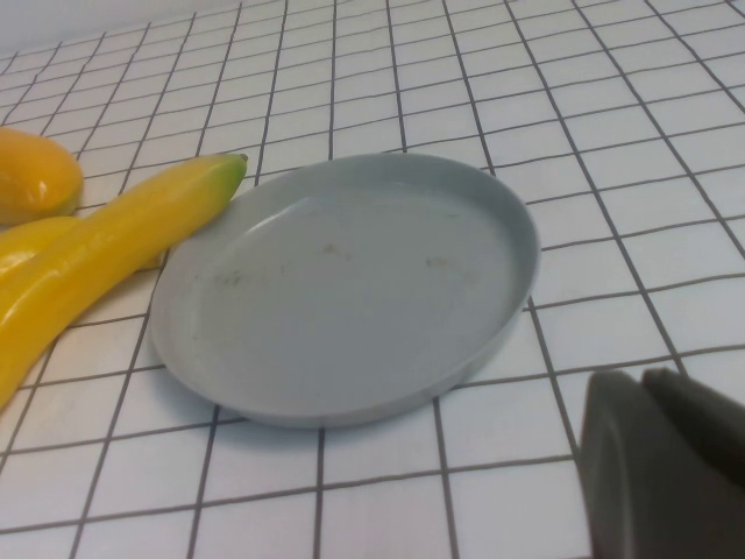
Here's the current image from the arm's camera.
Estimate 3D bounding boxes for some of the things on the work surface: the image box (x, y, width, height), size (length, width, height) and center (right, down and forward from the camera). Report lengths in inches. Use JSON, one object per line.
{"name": "gray plate", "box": [151, 154, 389, 273], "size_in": [7.0, 6.8, 0.6], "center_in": [-0.5, -0.1, 13.4]}

